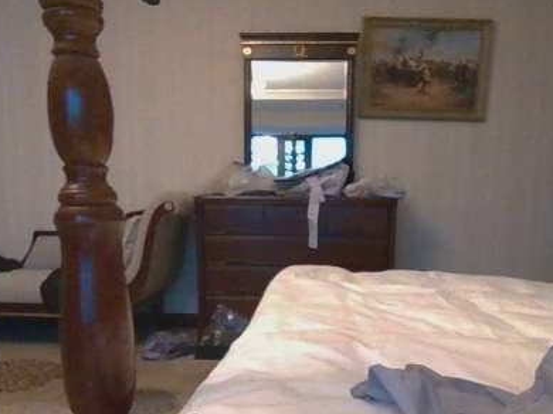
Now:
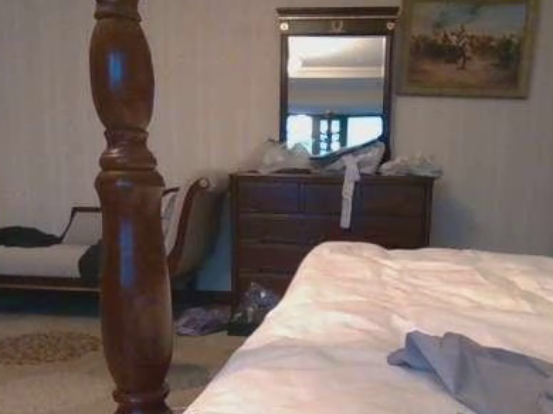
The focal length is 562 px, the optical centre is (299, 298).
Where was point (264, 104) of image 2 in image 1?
[228, 126]
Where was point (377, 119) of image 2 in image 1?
[341, 140]
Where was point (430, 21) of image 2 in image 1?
[390, 47]
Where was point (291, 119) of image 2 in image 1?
[256, 140]
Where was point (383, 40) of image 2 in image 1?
[345, 64]
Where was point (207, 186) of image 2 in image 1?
[172, 209]
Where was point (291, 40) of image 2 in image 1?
[254, 64]
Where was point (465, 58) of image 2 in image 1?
[424, 82]
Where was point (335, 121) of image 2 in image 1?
[299, 141]
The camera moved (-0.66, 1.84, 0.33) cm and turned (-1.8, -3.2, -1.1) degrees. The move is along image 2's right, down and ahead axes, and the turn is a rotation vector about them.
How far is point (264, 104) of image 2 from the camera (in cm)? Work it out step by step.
Same point in image 1: (228, 126)
Lens distortion: small
Without the rotation = (228, 126) rotated by (1.8, 3.2, 1.1) degrees = (263, 106)
Disparity in y = 106 − 104 = 2 px, too small to triangulate
Depth by eye ≈ 360.3 cm
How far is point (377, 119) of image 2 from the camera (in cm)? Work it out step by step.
Same point in image 1: (341, 140)
Lens distortion: small
Without the rotation = (341, 140) rotated by (1.8, 3.2, 1.1) degrees = (377, 121)
Disparity in y = 121 − 119 = 2 px, too small to triangulate
Depth by eye ≈ 353.1 cm
